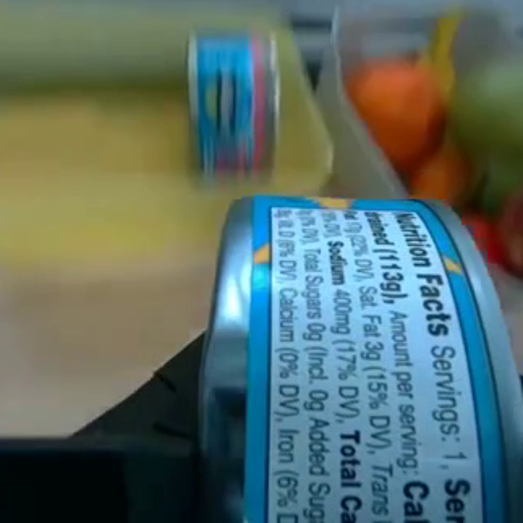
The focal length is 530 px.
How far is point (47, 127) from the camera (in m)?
0.311
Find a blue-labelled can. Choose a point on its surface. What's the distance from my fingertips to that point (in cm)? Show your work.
Where the fingertips would meet: at (320, 328), depth: about 11.0 cm
Blue-labelled can: at (366, 366), depth: about 6.2 cm
Forward = object depth - fingertip depth = 6.2 - 11.0 = -4.8 cm
Right of the fingertips: about 0.1 cm
Down from the fingertips: about -0.4 cm
Total distance = sqrt(forward^2 + right^2 + down^2) = sqrt((-4.8)^2 + 0.1^2 + (-0.4)^2) = 4.8 cm
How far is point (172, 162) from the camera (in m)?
0.320
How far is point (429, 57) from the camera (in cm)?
34.9
